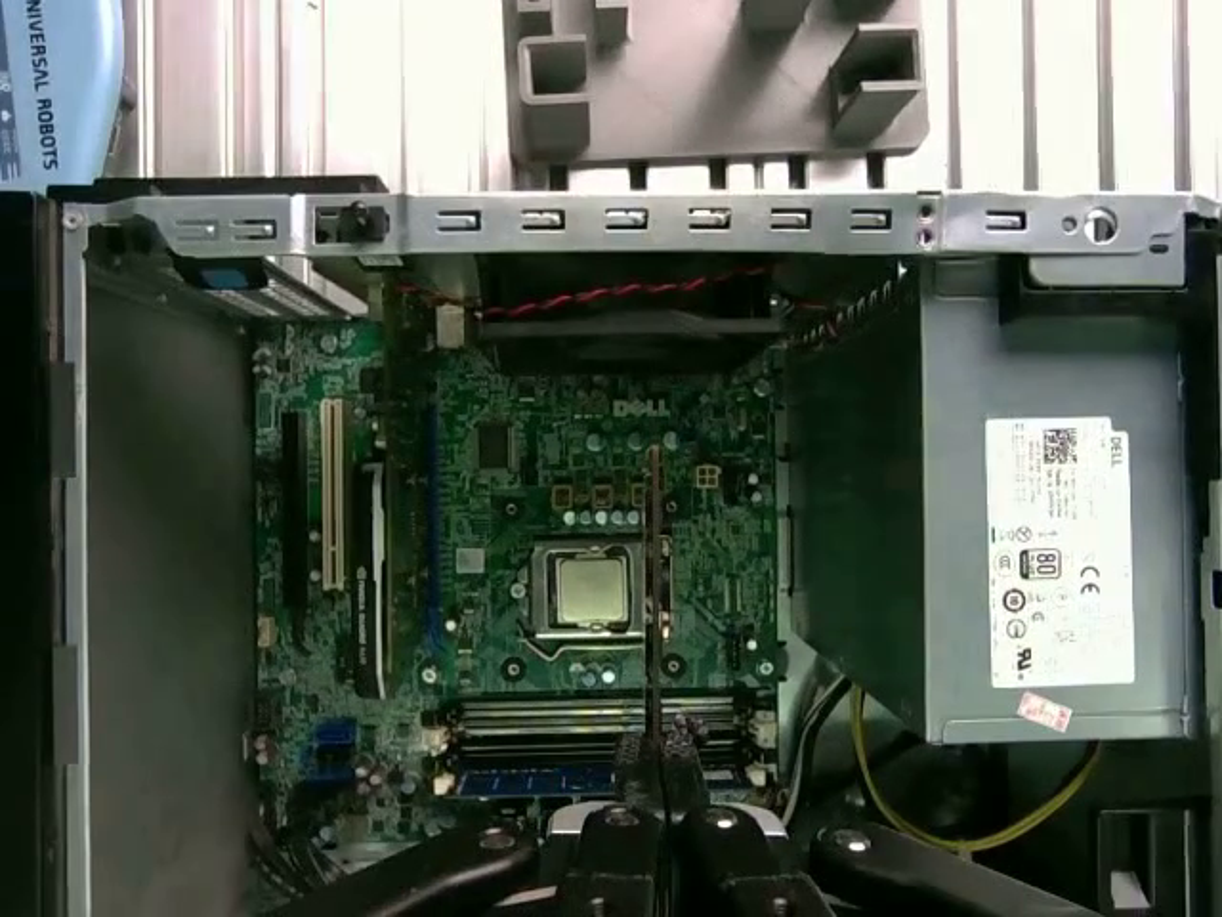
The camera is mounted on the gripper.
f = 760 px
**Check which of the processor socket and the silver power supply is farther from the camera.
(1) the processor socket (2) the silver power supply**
1

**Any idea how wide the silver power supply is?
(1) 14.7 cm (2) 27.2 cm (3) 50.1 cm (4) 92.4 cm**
1

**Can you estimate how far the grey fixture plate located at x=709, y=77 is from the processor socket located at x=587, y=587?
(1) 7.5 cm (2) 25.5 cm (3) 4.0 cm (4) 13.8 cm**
2

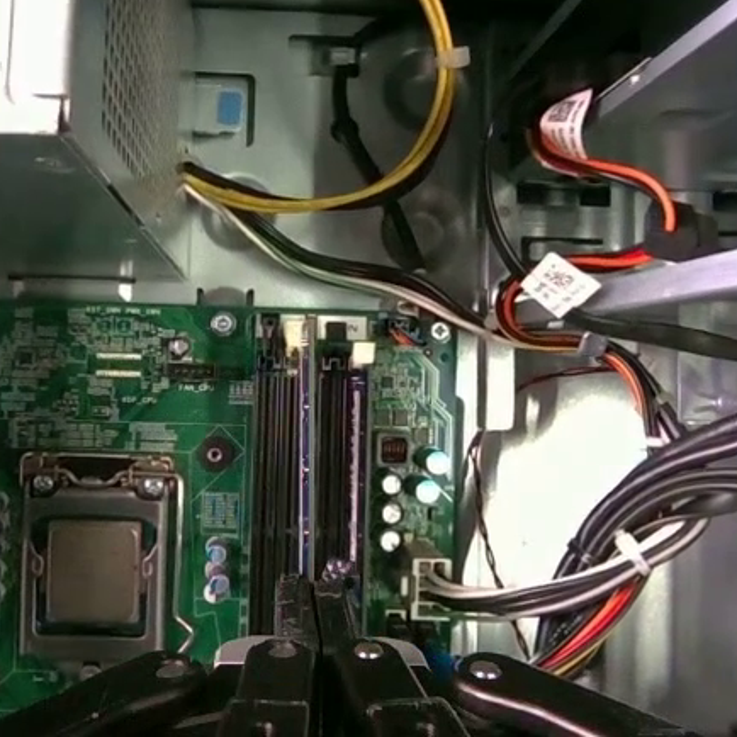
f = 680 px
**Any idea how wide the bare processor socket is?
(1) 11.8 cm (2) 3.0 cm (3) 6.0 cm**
2

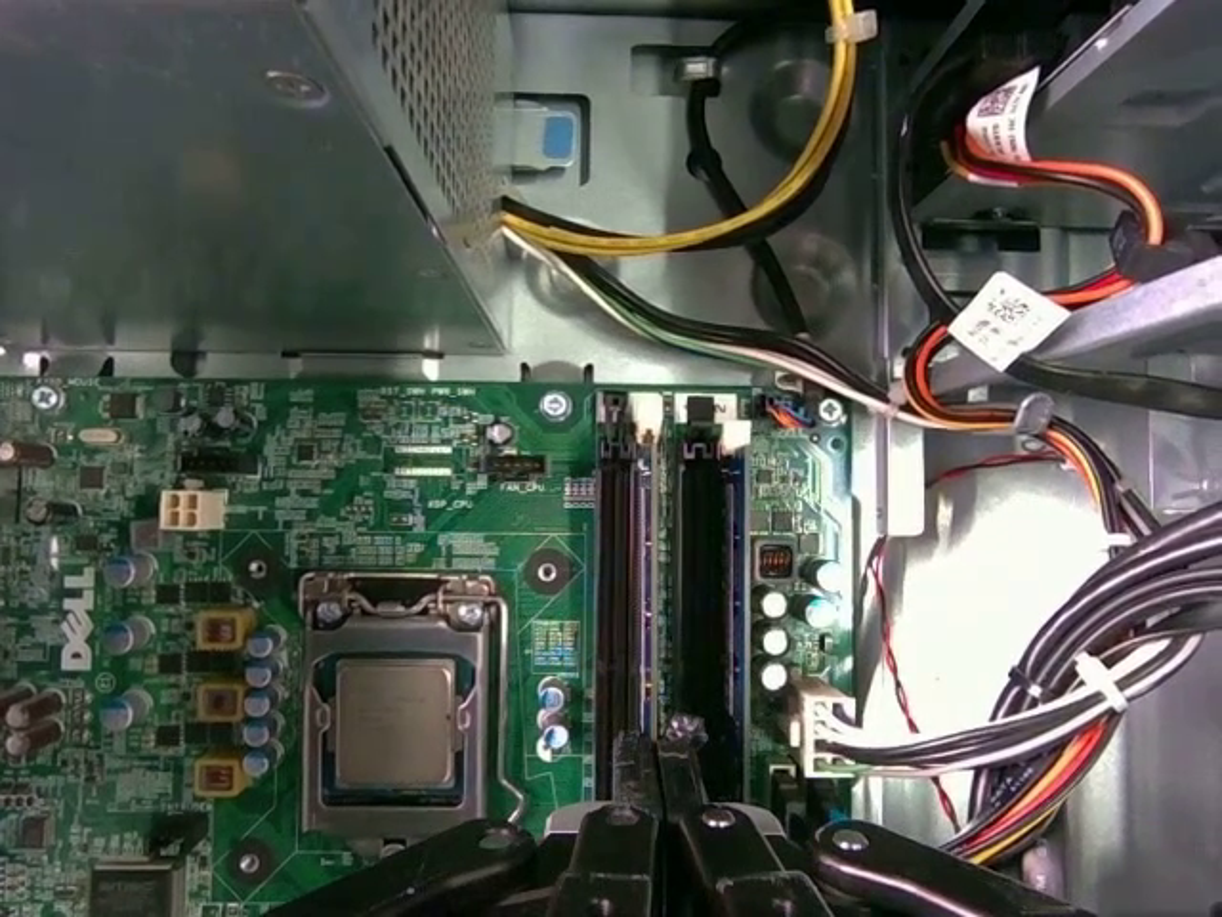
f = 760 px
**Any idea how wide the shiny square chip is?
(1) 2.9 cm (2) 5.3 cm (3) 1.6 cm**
1

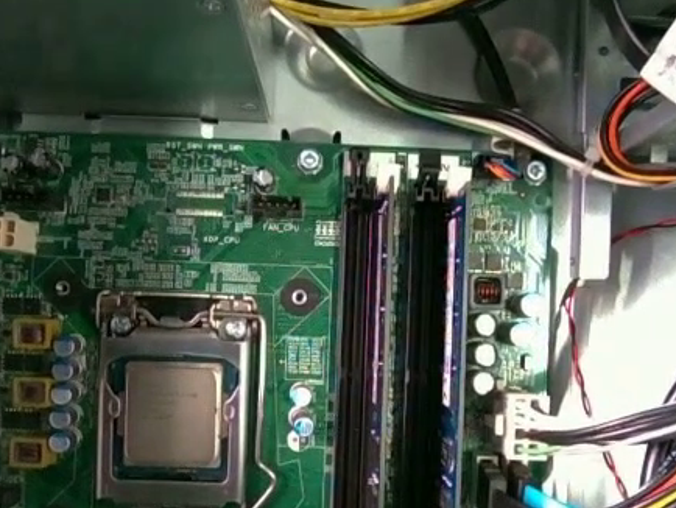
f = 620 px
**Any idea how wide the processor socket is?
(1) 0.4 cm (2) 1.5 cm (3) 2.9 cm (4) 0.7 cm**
3

